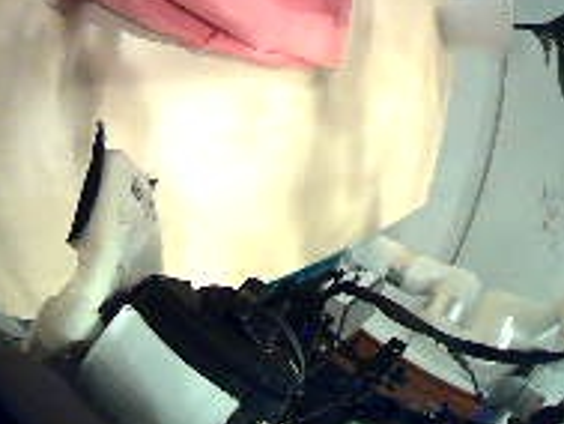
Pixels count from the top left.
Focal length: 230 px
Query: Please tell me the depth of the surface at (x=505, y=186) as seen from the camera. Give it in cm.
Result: 78.6 centimeters
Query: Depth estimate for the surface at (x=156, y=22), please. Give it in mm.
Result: 120 millimeters
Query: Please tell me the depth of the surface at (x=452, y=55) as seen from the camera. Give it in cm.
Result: 47.4 centimeters
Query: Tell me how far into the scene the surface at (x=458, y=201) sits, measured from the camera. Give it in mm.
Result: 1003 millimeters
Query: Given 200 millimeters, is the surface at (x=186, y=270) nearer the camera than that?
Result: Nope
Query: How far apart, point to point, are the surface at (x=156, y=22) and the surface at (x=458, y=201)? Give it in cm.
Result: 135.4 centimeters
